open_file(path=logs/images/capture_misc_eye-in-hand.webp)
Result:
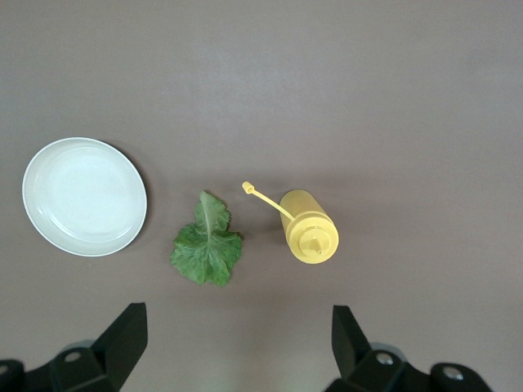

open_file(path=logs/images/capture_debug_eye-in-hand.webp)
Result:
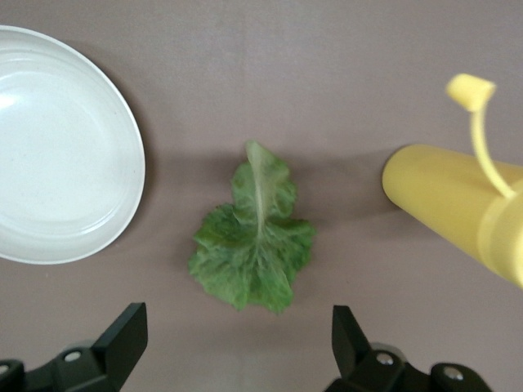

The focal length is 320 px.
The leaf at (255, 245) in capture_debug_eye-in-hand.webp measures 11.0 centimeters across.
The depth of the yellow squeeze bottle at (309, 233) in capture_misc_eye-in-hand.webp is 37.6 centimeters.
